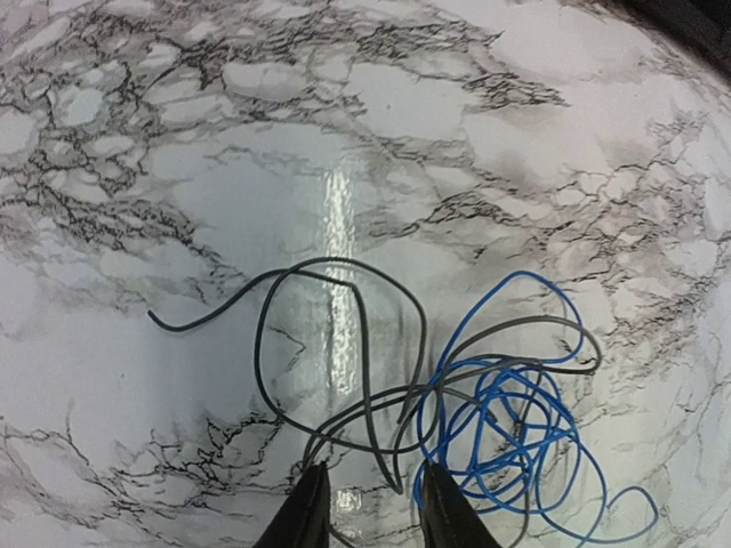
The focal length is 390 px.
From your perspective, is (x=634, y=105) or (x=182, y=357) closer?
(x=182, y=357)

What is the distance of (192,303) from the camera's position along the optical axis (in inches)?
5.33

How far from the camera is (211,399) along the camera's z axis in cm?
13.2

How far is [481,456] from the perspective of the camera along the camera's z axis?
150mm

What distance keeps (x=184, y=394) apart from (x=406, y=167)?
12.9 centimetres

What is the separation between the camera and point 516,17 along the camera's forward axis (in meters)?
0.190

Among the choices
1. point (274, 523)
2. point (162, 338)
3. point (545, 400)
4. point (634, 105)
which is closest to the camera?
point (274, 523)

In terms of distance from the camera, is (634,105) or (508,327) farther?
(634,105)

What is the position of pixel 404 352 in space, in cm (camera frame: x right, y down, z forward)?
(1.2, 2.8, 14.9)

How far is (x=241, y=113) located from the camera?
148mm

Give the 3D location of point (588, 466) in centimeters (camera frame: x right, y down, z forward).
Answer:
(11.0, 9.4, 16.1)

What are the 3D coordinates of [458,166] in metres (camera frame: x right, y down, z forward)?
(0.038, -0.052, 0.165)

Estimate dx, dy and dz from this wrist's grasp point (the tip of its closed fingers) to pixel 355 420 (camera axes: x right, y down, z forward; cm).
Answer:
(-0.8, 0.0, 4.9)

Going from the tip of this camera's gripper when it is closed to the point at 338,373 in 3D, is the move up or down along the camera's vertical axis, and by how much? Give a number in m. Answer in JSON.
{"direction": "up", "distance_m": 0.018}

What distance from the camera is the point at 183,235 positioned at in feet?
0.451

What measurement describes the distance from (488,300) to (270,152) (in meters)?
0.110

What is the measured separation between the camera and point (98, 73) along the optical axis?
136mm

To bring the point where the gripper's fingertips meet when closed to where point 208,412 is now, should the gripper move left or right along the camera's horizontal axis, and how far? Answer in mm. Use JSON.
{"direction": "left", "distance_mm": 63}

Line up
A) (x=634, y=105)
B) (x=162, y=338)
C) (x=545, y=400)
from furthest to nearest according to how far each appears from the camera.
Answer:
(x=634, y=105) > (x=545, y=400) > (x=162, y=338)

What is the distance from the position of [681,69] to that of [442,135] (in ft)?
0.924

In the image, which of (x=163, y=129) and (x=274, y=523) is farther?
(x=163, y=129)

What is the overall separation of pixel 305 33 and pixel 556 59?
0.150 meters

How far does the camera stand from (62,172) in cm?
12.8

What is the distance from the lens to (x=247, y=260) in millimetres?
142

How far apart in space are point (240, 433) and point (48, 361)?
89mm

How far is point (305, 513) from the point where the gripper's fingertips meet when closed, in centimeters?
2.9

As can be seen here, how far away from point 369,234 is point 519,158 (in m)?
0.086
